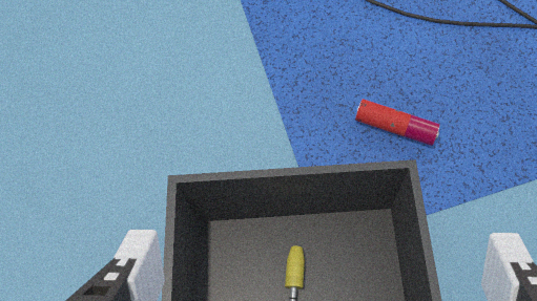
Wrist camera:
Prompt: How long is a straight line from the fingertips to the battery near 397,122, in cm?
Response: about 19.0 centimetres

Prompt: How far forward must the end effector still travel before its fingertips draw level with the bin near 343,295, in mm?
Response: about 105 millimetres

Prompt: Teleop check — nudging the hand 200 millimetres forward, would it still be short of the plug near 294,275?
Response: no

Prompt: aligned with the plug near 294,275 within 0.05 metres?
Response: no

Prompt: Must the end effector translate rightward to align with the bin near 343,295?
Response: yes

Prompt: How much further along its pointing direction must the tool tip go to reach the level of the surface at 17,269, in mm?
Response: about 113 millimetres

